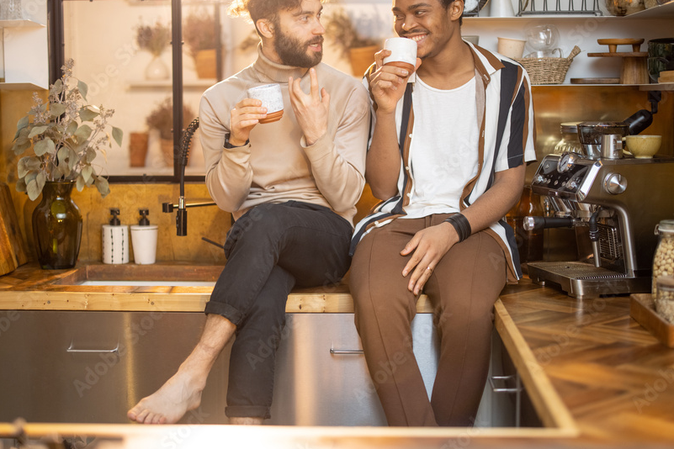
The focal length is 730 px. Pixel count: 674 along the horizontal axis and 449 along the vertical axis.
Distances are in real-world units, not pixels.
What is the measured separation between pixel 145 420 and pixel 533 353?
853 mm

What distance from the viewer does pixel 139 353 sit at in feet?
7.26

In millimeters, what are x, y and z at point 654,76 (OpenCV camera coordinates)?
(1057, -492, 2428)

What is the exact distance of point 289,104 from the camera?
2289mm

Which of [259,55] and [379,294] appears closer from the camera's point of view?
[379,294]

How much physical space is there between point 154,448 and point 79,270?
1848mm

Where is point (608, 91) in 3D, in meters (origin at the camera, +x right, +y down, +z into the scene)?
(1.01, -0.49, 2.70)

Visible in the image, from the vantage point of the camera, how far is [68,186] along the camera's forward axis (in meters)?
2.52

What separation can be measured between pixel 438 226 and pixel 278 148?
58 cm

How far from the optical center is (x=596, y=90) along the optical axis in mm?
2711

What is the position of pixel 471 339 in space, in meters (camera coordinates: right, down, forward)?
(0.35, 0.29, 1.88)

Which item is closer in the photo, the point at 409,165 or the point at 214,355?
the point at 214,355

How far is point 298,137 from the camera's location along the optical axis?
229 cm

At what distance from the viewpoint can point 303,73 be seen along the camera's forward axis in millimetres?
2317

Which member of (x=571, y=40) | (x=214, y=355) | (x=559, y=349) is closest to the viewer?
(x=559, y=349)

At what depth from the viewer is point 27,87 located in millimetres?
2684

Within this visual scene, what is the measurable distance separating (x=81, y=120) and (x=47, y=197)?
0.29 metres

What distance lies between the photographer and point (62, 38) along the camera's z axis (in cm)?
273

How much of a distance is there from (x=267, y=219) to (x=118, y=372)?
708 mm

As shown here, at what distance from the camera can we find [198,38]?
2.74 meters

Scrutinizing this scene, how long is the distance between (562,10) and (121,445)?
2.28 meters

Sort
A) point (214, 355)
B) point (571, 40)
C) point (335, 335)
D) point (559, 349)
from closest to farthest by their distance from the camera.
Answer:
point (559, 349) → point (214, 355) → point (335, 335) → point (571, 40)

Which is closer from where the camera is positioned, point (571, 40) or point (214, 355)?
point (214, 355)
